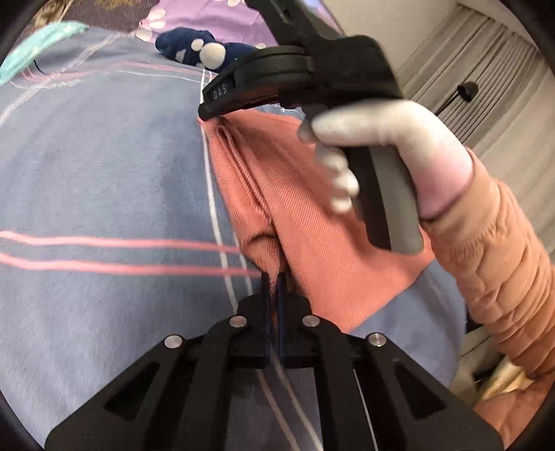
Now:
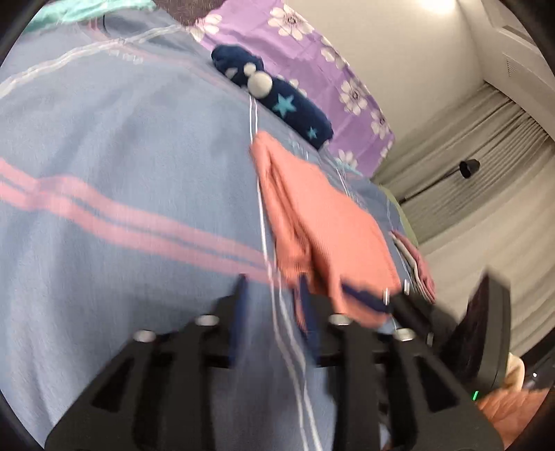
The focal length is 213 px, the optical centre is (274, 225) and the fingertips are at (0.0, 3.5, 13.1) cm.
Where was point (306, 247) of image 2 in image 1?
[267, 214]
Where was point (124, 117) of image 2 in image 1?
[45, 147]
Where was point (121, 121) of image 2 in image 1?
[42, 153]
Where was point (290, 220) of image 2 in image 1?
[246, 185]
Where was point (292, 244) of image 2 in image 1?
[251, 217]
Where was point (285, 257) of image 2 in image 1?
[245, 238]
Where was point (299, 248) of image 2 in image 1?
[259, 217]
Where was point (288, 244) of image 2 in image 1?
[245, 218]
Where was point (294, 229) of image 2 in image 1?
[252, 196]
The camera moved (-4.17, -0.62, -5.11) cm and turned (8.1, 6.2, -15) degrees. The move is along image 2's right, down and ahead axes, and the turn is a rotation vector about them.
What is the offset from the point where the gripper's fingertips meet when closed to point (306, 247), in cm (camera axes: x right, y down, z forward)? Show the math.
Same point in image 1: (267, 214)
Lens distortion: small
With the camera's turn undone = (267, 214) rotated by (-8.1, -6.2, 15) degrees = (243, 239)
Parallax in x = 243 - 306 = -63 px
Pixels from centre = 243 - 274 = -31 px
Depth = (focal length · move right - pixels from centre · move ahead) / parallax = (213 · (-4.17) - (-31) · (-5.11)) / (-63) = (-888.21 - 158.41) / (-63) = -1046.62 / (-63) = 16.6 cm
Right of the camera = (x - centre x) · depth / focal length = (306 - 274) · 16.6 / 213 = 2.5 cm
Down from the camera = (y - centre y) · depth / focal length = (247 - 225) · 16.6 / 213 = 1.7 cm
From the fingertips = (right, down, depth) - fingertips = (2.5, 1.7, 16.6) - (0.0, 3.5, 13.1) = (2.5, -1.8, 3.5) cm
Would closing now pinch that exact spot? no
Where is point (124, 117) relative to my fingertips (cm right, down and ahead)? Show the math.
Same point in image 1: (45, 147)
Lens distortion: too large to triangulate
Depth ≈ 12.3 cm
Right of the camera ≈ -12.1 cm
Down from the camera ≈ -8.8 cm
From the fingertips = (right, down, depth) - fingertips = (-12.1, -8.8, 12.3) - (0.0, 3.5, 13.1) = (-12.1, -12.3, -0.8) cm
Would closing now pinch that exact spot? no
